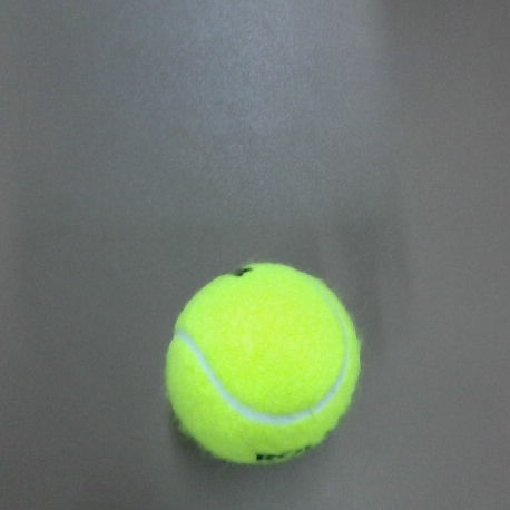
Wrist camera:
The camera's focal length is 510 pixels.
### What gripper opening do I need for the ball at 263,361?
0.064m

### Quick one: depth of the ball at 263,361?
0.153m

